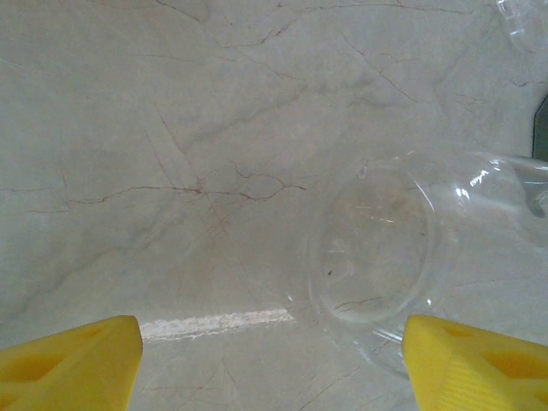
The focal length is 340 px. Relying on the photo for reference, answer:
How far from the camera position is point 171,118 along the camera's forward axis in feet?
0.43

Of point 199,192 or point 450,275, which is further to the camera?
point 450,275

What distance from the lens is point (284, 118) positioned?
0.499 feet

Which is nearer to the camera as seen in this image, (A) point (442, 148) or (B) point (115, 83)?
(B) point (115, 83)

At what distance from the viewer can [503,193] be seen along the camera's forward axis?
23.6 cm

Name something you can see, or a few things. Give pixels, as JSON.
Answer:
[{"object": "clear glass vessel", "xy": [385, 248]}]

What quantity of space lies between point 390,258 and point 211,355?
0.361ft

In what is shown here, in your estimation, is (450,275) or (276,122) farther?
(450,275)

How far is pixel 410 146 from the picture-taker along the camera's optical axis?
0.19m

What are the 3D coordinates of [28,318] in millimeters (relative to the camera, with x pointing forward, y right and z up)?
(114, -82, -38)

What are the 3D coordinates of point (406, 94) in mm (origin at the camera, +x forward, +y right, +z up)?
(185, 76, 62)

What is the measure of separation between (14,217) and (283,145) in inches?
4.15

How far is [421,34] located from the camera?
7.37 inches

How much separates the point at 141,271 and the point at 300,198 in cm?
7.6

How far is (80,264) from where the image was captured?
0.12m

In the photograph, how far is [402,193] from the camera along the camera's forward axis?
190 mm

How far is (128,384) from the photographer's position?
0.09 metres

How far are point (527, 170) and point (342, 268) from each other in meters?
0.18
